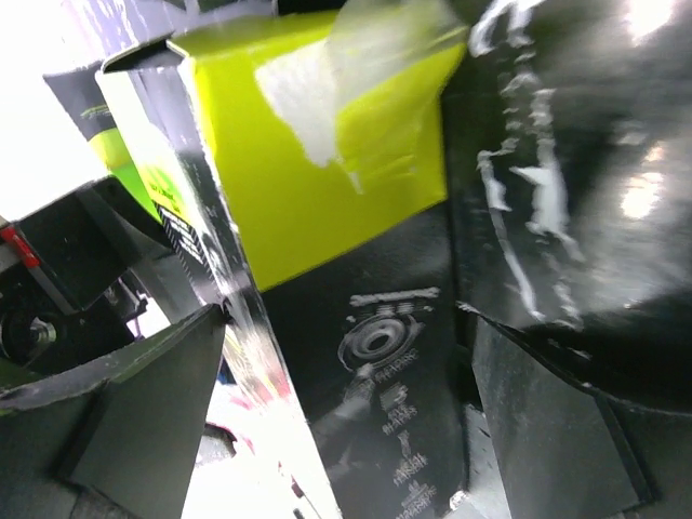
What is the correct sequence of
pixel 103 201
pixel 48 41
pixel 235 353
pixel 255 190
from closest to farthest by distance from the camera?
pixel 255 190 → pixel 235 353 → pixel 103 201 → pixel 48 41

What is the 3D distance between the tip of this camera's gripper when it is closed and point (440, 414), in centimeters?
4.8

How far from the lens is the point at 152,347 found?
0.343 feet

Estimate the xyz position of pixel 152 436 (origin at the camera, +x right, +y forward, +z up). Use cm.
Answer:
(-4.4, 9.4, -3.9)

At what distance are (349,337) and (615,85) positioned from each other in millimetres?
79

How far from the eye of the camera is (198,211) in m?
0.105

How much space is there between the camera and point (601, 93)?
6.8 centimetres

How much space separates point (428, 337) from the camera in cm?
12.9

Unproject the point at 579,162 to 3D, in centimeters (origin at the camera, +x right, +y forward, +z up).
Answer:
(4.1, 7.6, 1.8)

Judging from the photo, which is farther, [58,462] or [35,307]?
[35,307]

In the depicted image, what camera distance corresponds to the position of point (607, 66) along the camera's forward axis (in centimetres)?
6.5

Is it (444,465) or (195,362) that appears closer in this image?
(195,362)

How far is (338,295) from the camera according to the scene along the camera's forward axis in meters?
0.105

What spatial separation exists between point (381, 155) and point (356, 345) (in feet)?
0.167

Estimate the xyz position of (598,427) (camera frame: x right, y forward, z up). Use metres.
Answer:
(0.042, 0.071, -0.028)

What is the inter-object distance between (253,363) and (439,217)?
2.98 inches

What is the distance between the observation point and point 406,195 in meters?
0.103

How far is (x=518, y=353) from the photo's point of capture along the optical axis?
105 mm

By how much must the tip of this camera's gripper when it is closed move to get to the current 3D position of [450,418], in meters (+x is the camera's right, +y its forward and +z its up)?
(0.038, 0.004, -0.037)

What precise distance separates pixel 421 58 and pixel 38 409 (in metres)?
0.092

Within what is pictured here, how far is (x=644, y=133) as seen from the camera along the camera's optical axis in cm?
6.5

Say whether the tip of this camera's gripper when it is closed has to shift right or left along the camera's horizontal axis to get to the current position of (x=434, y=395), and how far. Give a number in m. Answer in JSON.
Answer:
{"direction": "right", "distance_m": 0.030}

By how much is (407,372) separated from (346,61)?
0.293ft

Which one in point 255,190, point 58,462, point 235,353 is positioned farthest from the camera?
point 235,353

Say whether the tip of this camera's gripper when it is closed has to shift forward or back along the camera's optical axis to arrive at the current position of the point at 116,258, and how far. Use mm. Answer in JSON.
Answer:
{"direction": "forward", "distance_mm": 81}
